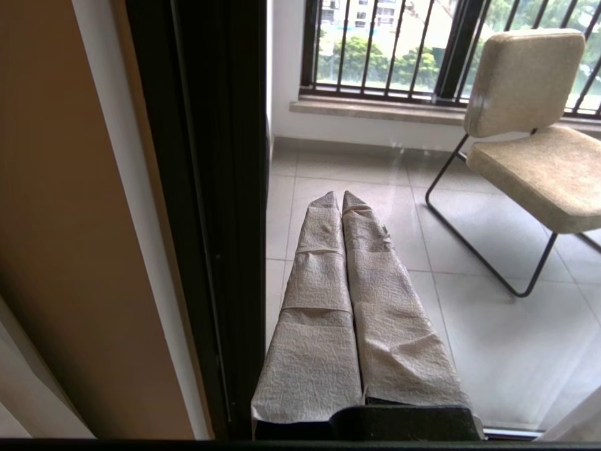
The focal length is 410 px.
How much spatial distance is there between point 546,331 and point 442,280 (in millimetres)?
393

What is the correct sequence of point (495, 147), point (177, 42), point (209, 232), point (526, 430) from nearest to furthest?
point (177, 42) → point (209, 232) → point (526, 430) → point (495, 147)

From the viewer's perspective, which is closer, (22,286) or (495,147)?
(22,286)

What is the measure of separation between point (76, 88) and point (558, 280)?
1812 mm

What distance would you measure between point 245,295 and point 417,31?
1722mm

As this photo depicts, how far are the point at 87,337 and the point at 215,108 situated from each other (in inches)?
14.33

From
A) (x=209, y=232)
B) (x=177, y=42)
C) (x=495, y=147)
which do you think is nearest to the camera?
(x=177, y=42)

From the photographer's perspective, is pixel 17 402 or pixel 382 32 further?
pixel 382 32

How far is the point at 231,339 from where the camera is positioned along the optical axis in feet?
2.690

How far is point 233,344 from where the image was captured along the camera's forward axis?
828 mm

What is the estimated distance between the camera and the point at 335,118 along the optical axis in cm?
212.3

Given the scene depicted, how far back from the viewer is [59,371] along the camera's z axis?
635 millimetres

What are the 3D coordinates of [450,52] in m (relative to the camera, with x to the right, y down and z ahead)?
(0.733, -0.844, 2.004)

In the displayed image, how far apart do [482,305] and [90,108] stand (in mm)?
1503

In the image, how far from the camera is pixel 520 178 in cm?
145.7

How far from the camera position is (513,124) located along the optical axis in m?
1.709

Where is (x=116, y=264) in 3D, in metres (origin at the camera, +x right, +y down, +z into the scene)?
(-0.210, 0.045, 0.471)

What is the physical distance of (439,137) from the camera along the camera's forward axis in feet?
7.078

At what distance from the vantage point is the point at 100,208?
1.376 feet

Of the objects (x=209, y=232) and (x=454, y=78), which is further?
(x=454, y=78)

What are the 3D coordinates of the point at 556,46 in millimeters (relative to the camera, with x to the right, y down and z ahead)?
(999, -699, 1587)

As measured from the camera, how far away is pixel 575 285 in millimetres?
1619

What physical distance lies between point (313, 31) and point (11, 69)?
1.843m
